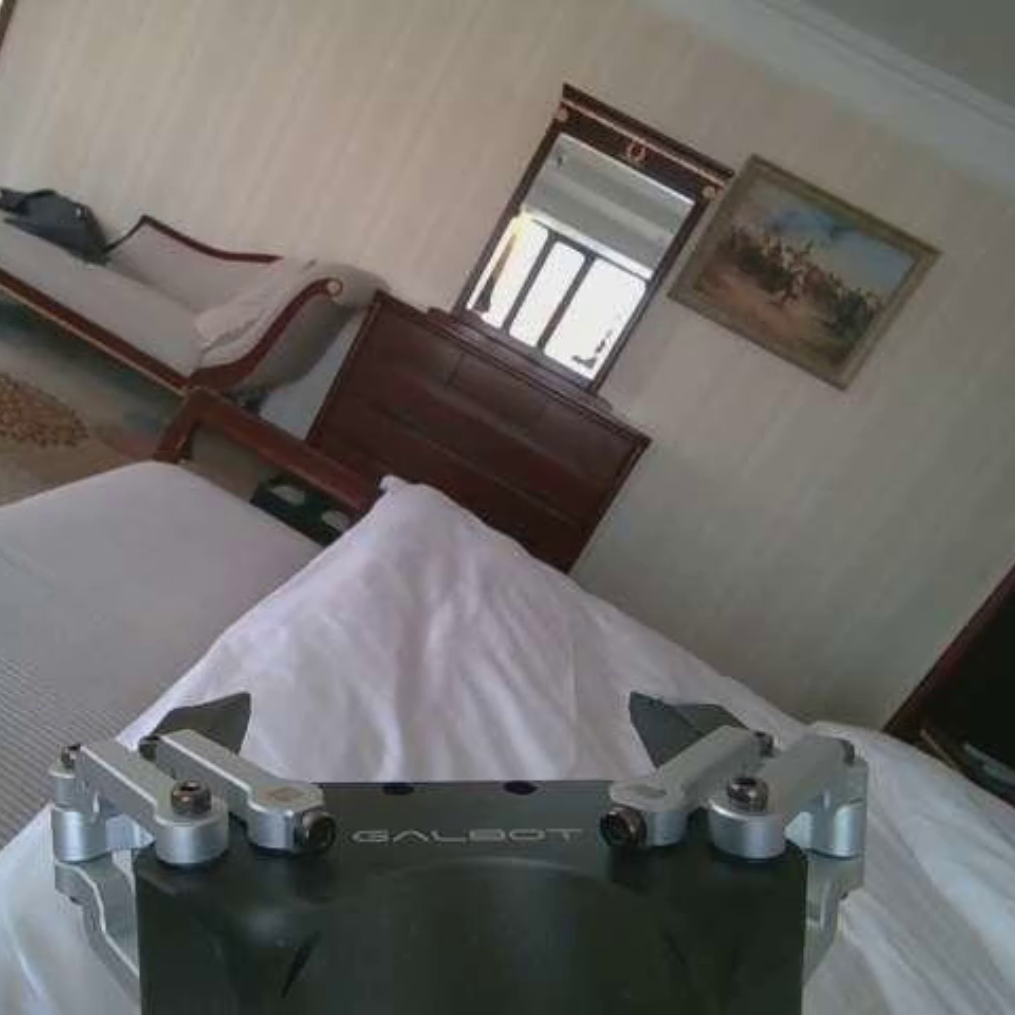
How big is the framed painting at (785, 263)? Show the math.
Actual size ~ 80.2 cm
Edge pixels: (711, 223), (890, 320)
Size in the image = sqrt((890 - 711)**2 + (320 - 223)**2) = 204 px
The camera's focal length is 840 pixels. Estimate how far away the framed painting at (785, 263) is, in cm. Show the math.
Depth = focal length * actual size / size in the image = 840 * 80.2 / 204 = 330.2 cm
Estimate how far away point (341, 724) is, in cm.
80.2
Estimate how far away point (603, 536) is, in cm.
364.8
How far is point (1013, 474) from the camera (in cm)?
331.5
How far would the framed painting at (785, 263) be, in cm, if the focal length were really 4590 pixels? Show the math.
Depth = focal length * actual size / size in the image = 4590 * 80.2 / 204 = 1804.5 cm
